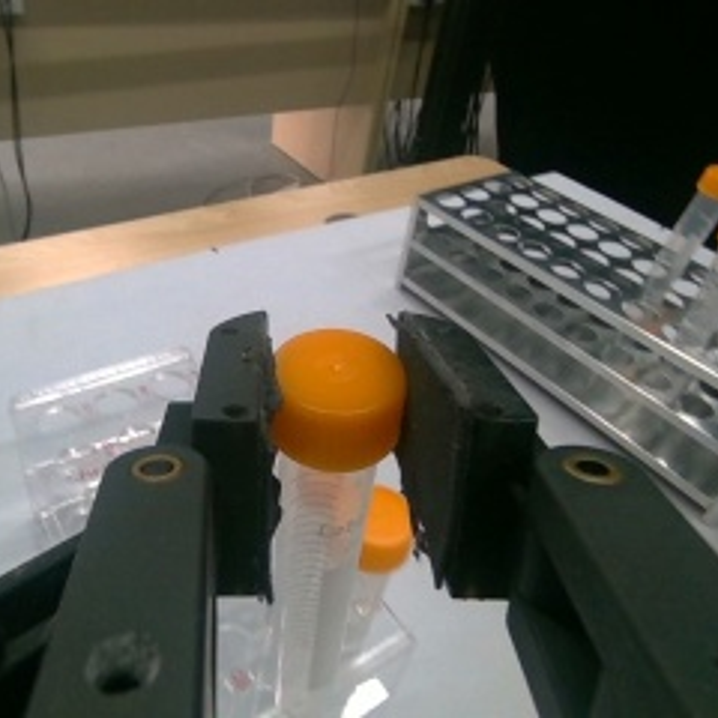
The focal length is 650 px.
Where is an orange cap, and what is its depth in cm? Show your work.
Pixel: (342, 381)
Edges: (283, 398), (403, 403)
Apparent size = sqrt((403 - 283)**2 + (403 - 398)**2) = 120 px
Real size ~ 1.8 cm
Depth = focal length * real size / apparent size = 650 * 1.8 / 120 = 9.8 cm
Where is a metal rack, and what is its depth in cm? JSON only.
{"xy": [525, 264], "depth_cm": 37.4}
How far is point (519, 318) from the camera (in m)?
0.39
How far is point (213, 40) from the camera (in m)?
1.53
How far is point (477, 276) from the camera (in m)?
0.41
